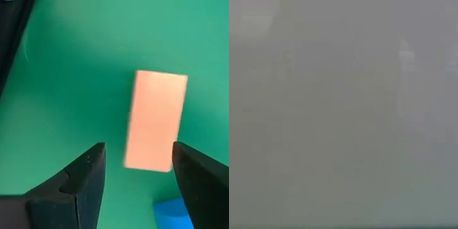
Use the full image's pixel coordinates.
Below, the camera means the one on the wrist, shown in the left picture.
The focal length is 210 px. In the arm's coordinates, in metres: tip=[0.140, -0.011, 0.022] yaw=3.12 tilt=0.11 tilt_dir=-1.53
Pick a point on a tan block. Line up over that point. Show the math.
Tan block: pixel (155, 121)
Where the gripper would land: (136, 142)
Error right in the picture ≈ 0.011 m
Error up in the picture ≈ 0.013 m
Picture right, in the arm's axes = (cos(yaw), sin(yaw)) = (cos(3.12), sin(3.12)) = (-1.000, 0.022)
Picture up, in the arm's axes = (-sin(yaw), cos(yaw)) = (-0.022, -1.000)
Move = error right × picture right + error up × picture up = 0.011 × (-1.000, 0.022) + 0.013 × (-0.022, -1.000) = (-0.011, -0.013) m
Goal = tip + move = (0.140, -0.011) + (-0.011, -0.013) = (0.129, -0.024) m
Length of the move = √((-0.011)² + (-0.013)²) = 0.017 m
Lined up before moving (within 0.02 m)? 0.017 < 0.02, so yes
